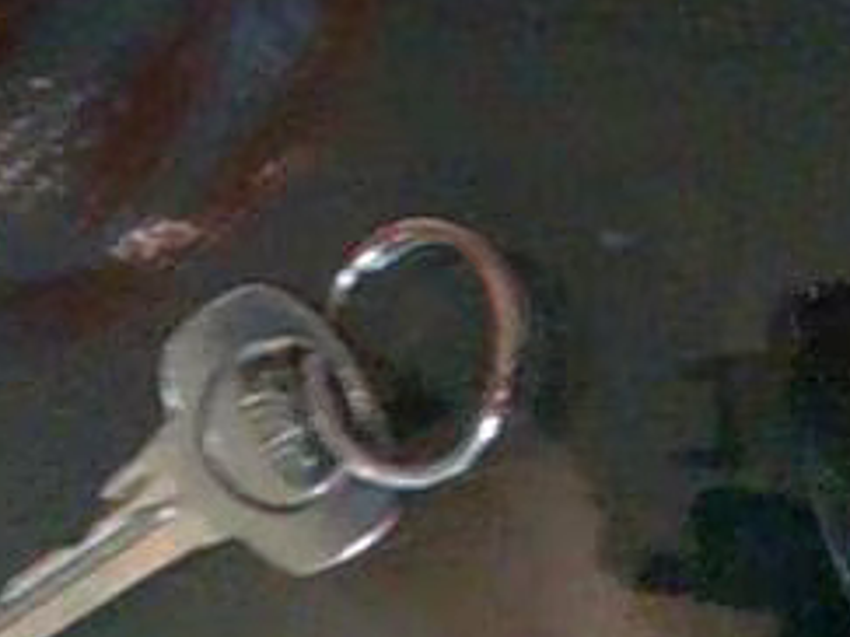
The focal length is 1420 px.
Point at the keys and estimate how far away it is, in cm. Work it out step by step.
Position in the image: (253, 460)
Edges: (170, 336), (264, 555)
Span in the image = sqrt((264 - 170)**2 + (555 - 336)**2) = 238 px
True span ~ 2.5 cm
Depth = focal length * true span / span in the image = 1420 * 2.5 / 238 = 14.9 cm
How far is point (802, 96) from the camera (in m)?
0.125
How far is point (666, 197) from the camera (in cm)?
13.0
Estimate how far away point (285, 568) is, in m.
0.147
